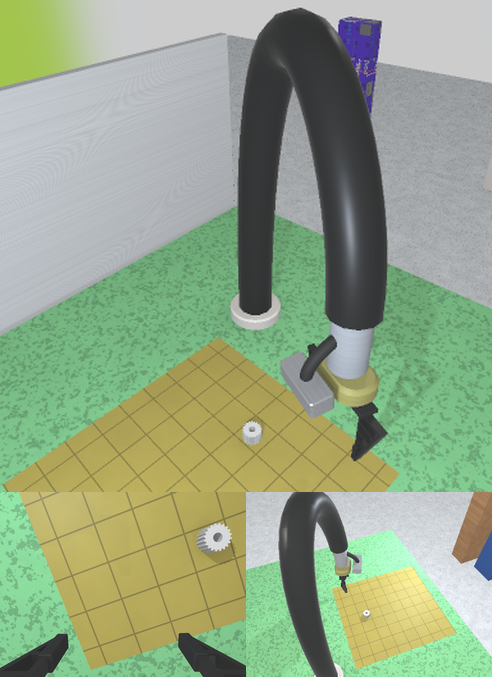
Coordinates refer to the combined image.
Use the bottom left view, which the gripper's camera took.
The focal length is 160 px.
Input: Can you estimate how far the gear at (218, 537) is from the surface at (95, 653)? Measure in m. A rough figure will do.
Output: 0.18 m
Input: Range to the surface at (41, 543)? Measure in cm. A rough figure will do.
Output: 17 cm
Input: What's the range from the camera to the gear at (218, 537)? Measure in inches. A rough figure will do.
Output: 6 in
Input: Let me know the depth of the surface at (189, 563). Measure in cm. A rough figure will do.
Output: 17 cm
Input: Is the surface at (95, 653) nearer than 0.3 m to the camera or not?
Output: yes
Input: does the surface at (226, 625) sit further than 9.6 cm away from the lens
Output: yes
